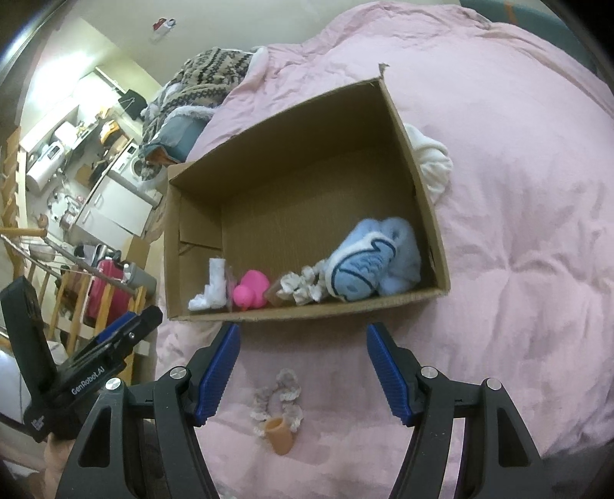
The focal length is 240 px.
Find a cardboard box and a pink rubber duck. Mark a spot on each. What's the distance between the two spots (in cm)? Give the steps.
Cardboard box: pixel (273, 200), depth ~ 30.8 cm
Pink rubber duck: pixel (254, 283), depth ~ 28.3 cm
Offset across the image ~ 11.1 cm
Depth offset = 30.8 - 28.3 = 2.5 cm
Straight-line distance = sqrt(offset across the image**2 + depth offset**2) = sqrt(11.1**2 + 2.5**2) = 11.4 cm
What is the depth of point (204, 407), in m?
0.066
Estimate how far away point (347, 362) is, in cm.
20.8
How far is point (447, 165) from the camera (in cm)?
21.7
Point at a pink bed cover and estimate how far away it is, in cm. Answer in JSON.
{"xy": [497, 200], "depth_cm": 19.4}
